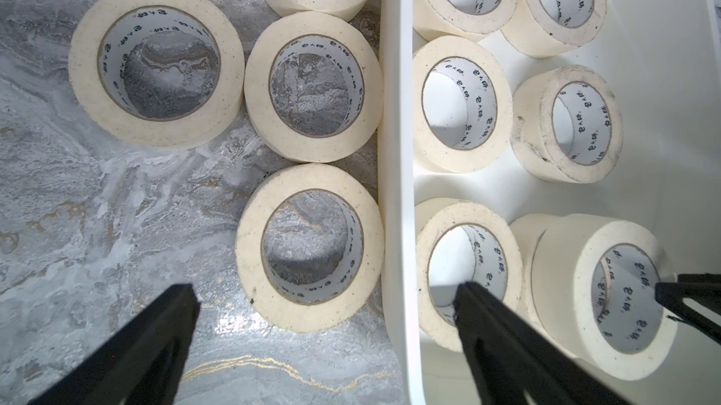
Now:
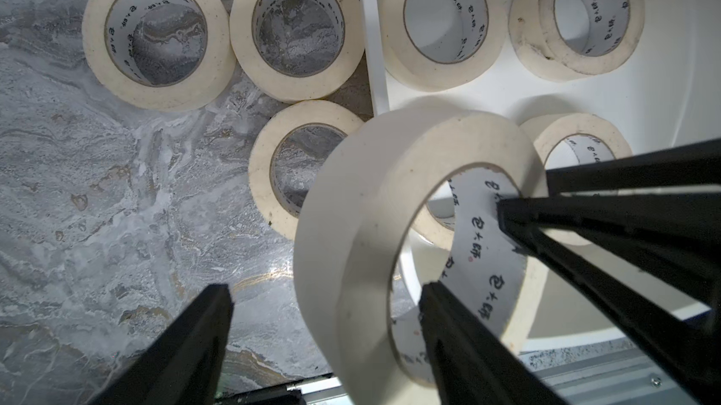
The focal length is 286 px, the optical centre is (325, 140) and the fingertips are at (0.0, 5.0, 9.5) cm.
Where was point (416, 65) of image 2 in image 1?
[429, 145]
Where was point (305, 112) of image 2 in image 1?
[311, 176]
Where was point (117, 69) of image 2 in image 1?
[104, 92]
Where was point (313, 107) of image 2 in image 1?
[321, 171]
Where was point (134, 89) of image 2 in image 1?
[119, 118]
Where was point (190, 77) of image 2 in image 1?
[191, 117]
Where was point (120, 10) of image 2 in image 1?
[124, 27]
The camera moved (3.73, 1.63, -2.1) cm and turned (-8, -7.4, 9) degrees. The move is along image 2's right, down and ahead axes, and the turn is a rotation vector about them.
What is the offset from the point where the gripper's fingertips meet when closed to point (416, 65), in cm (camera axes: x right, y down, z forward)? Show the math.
In image 1: (429, 145)
Lens distortion: small
Corrected for the turn = (429, 145) rotated by (8, 7.4, -9) degrees = (471, 83)
Shift in x = 471 - 416 = 55 px
Pixels from centre = 471 - 325 = 146 px
Depth = (focal length * move right - pixels from centre * move ahead) / shift = (286 * 3.73 - 146 * (-2.1)) / 55 = (1066.78 - (-306.6)) / 55 = 1373.38 / 55 = 25.0 cm
Right of the camera ≈ 8.0 cm
Down from the camera ≈ -6.2 cm
Offset = (right, down, depth) - fingertips = (8.0, -6.2, 25.0) - (0.0, 5.0, 9.5) = (8.0, -11.2, 15.5) cm
If I closed now, would that point be between the fingertips? no
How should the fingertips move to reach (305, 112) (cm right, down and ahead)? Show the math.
In image 1: (311, 176)
Lens distortion: small
Corrected for the turn = (311, 176) rotated by (8, 7.4, -9) degrees = (351, 135)
Shift in x = 351 - 305 = 46 px
Pixels from centre = 351 - 325 = 26 px
Depth = (focal length * move right - pixels from centre * move ahead) / shift = (286 * 3.73 - 26 * (-2.1)) / 46 = (1066.78 - (-54.6)) / 46 = 1121.38 / 46 = 24.4 cm
Right of the camera ≈ -1.7 cm
Down from the camera ≈ -2.2 cm
Offset = (right, down, depth) - fingertips = (-1.7, -2.2, 24.4) - (0.0, 5.0, 9.5) = (-1.7, -7.2, 14.9) cm
If I closed now, would that point be between the fingertips? no
